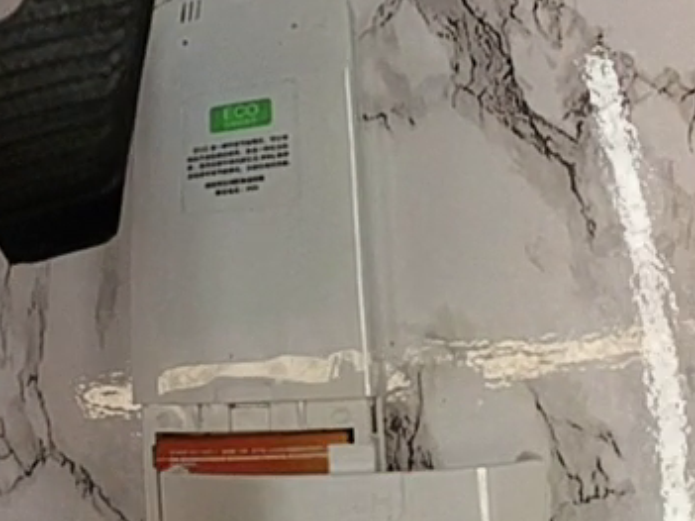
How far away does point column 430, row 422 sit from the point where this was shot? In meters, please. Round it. About 0.15 m.
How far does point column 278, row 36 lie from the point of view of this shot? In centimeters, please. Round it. Maybe 15 cm.
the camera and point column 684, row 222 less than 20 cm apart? Yes.
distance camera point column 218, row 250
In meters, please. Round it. I'd say 0.14 m.
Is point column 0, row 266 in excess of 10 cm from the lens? Yes.
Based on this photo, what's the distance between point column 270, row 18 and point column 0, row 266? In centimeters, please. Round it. 10 cm
